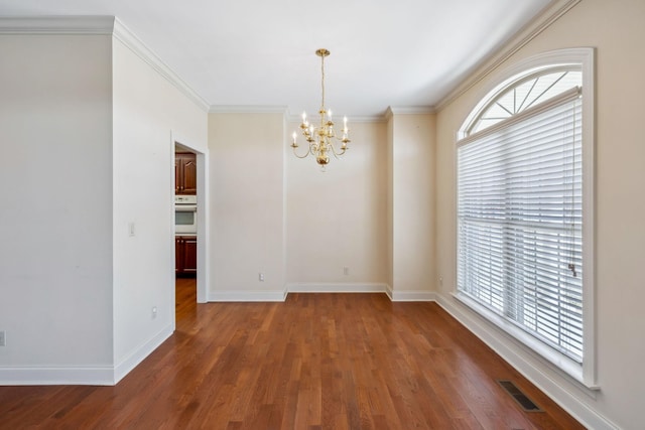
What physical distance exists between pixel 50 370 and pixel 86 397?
0.45 meters

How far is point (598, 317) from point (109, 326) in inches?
139

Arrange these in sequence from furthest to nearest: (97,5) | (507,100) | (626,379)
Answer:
1. (507,100)
2. (97,5)
3. (626,379)

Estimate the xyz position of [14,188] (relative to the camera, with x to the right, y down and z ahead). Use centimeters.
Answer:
(-246, -21, 252)

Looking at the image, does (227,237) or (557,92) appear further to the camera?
(227,237)

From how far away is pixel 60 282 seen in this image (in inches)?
100

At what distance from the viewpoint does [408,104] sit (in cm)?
466

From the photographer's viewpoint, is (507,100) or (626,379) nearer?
(626,379)

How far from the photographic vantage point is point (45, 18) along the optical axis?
2.47m

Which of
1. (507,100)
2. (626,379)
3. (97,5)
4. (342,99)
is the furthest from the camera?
(342,99)

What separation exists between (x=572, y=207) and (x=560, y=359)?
3.65 feet

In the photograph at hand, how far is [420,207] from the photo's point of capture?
485 cm

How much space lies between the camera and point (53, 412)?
2207 millimetres

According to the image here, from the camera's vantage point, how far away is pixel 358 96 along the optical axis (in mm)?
4266

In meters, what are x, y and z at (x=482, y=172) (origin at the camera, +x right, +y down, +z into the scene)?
(1.79, -0.48, 3.54)

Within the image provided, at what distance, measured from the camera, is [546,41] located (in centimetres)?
244

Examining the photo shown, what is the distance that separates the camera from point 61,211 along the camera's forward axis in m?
2.55

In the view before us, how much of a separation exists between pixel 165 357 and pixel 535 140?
12.7 feet

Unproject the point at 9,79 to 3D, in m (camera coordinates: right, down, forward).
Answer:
(-2.50, -1.09, 2.52)

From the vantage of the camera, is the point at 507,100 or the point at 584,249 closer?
the point at 584,249

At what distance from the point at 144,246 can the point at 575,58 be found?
3799 mm

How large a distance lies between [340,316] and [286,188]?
7.29 ft

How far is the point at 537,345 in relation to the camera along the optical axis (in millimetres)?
2543
